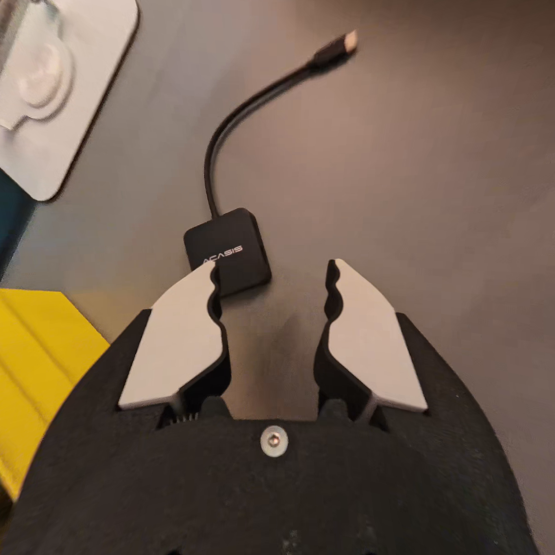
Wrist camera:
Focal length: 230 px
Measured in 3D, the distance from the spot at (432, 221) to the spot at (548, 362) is 10.2cm.
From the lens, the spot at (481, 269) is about 14.2cm away.
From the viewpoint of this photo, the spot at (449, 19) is 14.8cm away.
